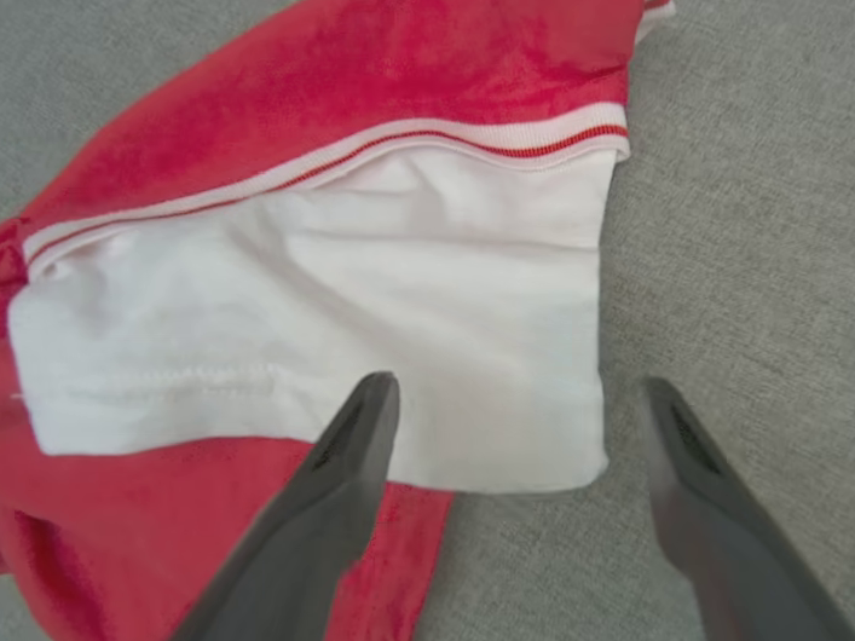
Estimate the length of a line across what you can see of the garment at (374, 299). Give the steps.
Physical span ≈ 21.8 cm
Edges: (17, 582), (623, 104)
Apparent span = sqrt((623 - 17)^2 + (582 - 104)^2) = 772 px
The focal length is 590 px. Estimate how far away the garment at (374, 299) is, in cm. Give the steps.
Distance = focal length * physical span / apparent span = 590 * 21.8 / 772 = 16.7 cm
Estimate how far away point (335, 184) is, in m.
0.166
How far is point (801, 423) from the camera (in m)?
0.147
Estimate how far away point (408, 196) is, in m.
0.160
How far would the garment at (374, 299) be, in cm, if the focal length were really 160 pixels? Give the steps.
Distance = focal length * physical span / apparent span = 160 * 21.8 / 772 = 4.5 cm
